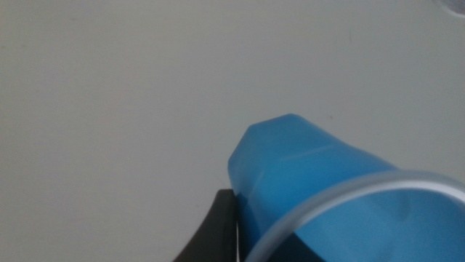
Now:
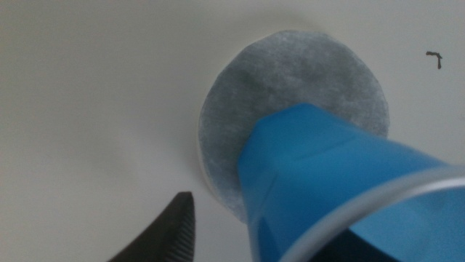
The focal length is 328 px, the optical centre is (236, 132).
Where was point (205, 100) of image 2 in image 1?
out of view
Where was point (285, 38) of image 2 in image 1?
out of view
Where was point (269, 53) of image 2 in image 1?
out of view
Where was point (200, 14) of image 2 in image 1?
out of view
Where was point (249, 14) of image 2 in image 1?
out of view
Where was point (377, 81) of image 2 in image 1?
out of view
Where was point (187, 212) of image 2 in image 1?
on the gripper
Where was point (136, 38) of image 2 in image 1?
out of view
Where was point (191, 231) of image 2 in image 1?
on the gripper
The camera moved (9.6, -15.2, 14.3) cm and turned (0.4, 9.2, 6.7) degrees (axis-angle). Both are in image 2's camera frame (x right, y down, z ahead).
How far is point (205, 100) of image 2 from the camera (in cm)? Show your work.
Same point in image 1: out of view, so can't triangulate
Depth ≈ 14.3 cm
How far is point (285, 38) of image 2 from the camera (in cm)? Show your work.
Same point in image 1: out of view, so can't triangulate
Depth ≈ 15.0 cm
